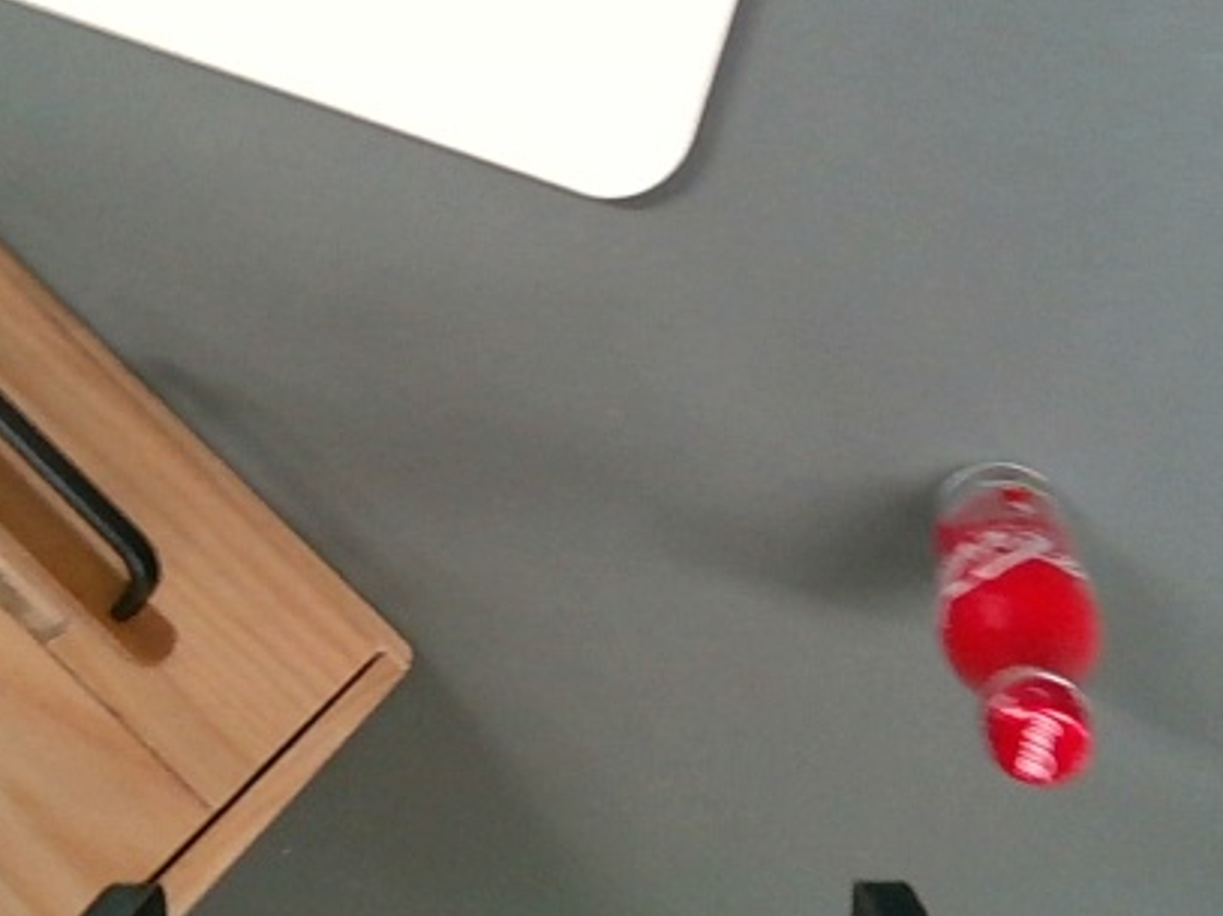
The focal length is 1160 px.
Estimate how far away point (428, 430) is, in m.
0.554
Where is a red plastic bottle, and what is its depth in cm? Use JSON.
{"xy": [1020, 629], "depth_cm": 36.6}
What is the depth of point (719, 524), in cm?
53.1
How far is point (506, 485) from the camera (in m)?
0.553
